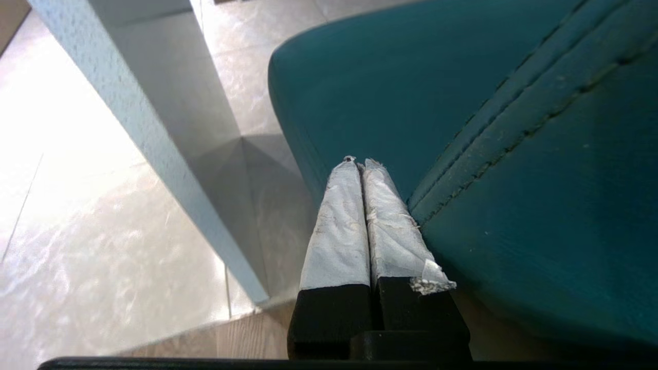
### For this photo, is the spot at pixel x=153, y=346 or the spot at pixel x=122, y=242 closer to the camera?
the spot at pixel x=153, y=346

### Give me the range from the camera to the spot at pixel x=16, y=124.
1.31m

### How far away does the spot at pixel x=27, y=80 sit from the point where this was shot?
1.51m

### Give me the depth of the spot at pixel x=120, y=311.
0.83m

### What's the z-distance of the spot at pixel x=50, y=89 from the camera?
1.46m

